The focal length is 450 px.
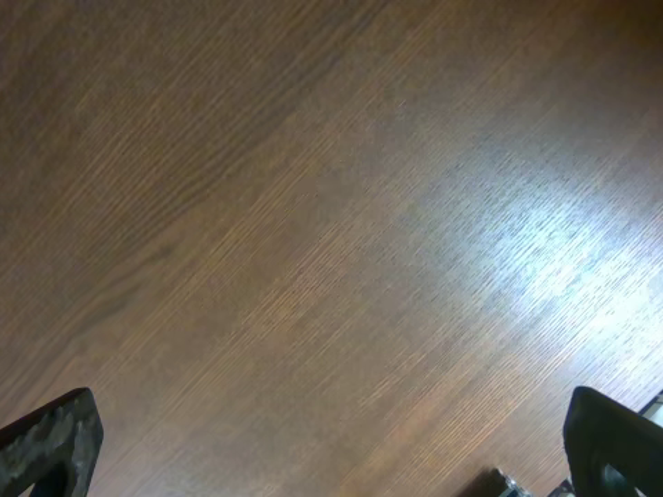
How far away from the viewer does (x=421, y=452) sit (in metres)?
0.36

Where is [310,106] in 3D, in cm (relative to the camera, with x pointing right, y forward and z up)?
(-1.4, 28.7, 9.1)

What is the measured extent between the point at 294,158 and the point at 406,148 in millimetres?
75

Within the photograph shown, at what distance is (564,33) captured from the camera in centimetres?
29.3

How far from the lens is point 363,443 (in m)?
0.36

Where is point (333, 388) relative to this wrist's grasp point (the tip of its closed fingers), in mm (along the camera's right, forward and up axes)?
(1, 245, -72)

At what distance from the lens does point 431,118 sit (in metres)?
0.30

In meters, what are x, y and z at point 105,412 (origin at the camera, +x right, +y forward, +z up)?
(-0.163, 0.324, -0.118)

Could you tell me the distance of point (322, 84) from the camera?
0.28 metres

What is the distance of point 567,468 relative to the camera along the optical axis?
0.38 meters

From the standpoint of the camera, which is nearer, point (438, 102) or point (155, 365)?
point (438, 102)

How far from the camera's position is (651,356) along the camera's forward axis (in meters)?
0.36

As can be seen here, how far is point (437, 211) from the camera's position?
314 millimetres

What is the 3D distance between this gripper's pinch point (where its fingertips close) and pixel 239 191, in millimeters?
222

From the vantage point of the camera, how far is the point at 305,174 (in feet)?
0.98

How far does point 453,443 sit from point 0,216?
0.37 m

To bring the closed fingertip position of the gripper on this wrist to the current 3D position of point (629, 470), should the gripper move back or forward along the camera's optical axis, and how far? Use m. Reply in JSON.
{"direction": "back", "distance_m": 0.020}

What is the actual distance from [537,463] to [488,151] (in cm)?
27.1

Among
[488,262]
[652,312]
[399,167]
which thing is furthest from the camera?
[652,312]

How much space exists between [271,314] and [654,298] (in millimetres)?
301

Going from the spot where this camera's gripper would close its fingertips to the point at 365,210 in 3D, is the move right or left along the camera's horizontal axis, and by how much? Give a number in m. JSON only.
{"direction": "right", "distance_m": 0.023}

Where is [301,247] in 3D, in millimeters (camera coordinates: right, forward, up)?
(-20, 310, 1)

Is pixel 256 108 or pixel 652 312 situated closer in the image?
pixel 256 108

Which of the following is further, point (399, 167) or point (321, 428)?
point (321, 428)

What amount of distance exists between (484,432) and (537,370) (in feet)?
0.22

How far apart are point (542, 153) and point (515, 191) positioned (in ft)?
0.10

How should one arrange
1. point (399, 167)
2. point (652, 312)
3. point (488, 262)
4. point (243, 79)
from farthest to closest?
point (652, 312) > point (488, 262) > point (399, 167) > point (243, 79)
